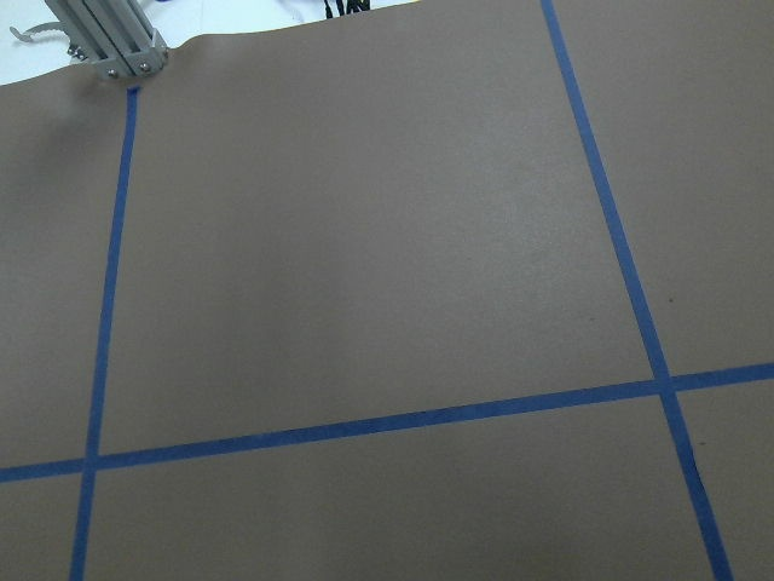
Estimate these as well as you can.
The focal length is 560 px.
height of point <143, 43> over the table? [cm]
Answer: 3.3 centimeters.
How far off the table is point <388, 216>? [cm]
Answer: 0.0 centimeters.
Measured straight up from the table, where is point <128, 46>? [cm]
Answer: 3.4 centimeters.
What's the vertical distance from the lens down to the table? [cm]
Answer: 37.7 centimeters.
